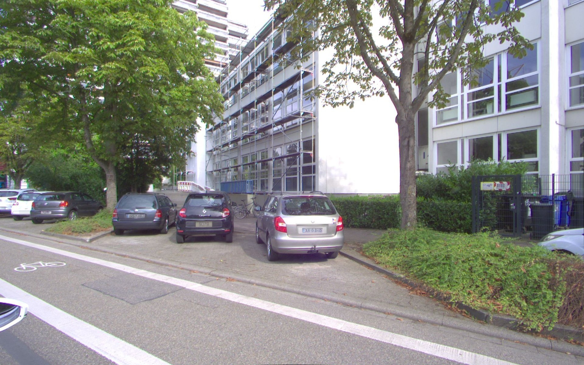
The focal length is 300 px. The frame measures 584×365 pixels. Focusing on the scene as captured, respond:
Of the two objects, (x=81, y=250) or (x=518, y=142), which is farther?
(x=518, y=142)

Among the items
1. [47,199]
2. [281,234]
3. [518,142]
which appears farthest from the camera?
[518,142]

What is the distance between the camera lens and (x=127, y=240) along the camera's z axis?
30.3 ft

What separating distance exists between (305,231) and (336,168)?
1013 cm

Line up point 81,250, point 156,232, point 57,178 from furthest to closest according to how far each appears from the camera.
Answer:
1. point 57,178
2. point 156,232
3. point 81,250

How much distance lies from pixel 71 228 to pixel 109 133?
554 cm

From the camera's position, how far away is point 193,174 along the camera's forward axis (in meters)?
31.9

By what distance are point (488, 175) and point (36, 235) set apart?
15977 millimetres

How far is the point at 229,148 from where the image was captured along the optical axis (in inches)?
1041

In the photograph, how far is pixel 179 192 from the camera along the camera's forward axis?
28.7 meters

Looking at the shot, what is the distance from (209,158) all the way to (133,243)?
22844mm

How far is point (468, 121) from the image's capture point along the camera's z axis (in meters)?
15.7

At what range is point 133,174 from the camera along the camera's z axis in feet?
66.4

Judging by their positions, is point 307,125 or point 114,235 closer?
point 114,235

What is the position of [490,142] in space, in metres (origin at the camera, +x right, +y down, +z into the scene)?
(11.83, -2.60, 17.85)

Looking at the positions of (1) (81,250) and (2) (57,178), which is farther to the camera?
(2) (57,178)

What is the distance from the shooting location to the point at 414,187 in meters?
6.79

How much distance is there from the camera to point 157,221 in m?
10.1

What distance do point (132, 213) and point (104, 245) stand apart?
1.81 meters

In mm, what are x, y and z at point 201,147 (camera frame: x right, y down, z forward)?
(-9278, -3918, 30428)

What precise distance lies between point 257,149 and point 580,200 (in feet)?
57.3

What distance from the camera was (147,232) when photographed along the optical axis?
36.3ft

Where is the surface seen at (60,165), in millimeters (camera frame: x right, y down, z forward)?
(-21294, -2034, 27378)
